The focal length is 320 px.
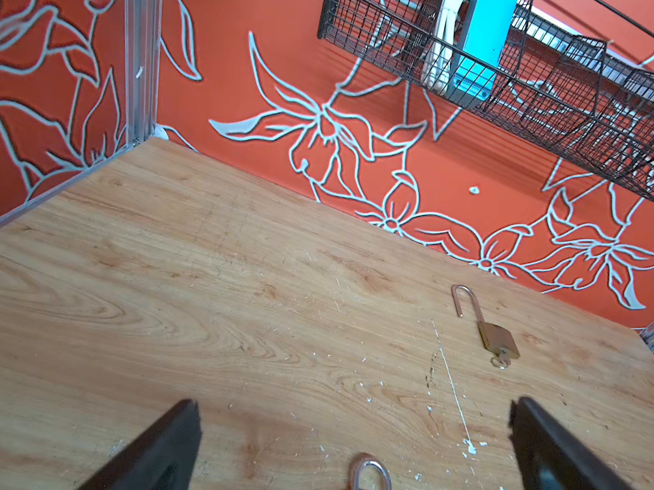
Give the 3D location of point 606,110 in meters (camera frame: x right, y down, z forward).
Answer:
(0.463, -0.208, 0.480)

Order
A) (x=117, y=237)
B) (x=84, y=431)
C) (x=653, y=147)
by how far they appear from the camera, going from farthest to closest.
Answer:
(x=653, y=147) → (x=117, y=237) → (x=84, y=431)

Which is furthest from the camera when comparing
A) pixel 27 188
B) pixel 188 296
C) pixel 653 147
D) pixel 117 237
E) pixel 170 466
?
pixel 653 147

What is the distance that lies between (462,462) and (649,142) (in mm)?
561

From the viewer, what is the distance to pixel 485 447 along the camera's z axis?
36.8cm

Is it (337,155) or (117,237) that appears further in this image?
(337,155)

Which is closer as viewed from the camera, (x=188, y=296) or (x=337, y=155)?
(x=188, y=296)

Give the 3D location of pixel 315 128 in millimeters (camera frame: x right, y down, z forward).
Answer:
(-17, -201, 583)

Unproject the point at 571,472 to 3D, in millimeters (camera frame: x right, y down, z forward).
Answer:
(54, 47, 67)

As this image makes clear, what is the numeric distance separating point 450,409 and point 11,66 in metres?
0.624

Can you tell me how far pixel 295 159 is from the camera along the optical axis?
0.621 meters

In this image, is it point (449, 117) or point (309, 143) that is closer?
point (449, 117)

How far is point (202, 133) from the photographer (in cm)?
62.1

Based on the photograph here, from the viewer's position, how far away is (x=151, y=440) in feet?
0.266

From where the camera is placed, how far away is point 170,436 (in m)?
0.087

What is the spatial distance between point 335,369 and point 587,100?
55.7 centimetres

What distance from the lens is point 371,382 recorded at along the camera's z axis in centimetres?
38.3

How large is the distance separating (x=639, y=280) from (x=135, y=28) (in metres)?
1.076

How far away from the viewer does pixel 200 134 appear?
62.3cm

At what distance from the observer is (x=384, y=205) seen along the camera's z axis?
64.7cm

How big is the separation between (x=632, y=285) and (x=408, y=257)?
1.758 feet

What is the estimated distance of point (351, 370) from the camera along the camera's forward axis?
15.22 inches

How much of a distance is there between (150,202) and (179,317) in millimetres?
194
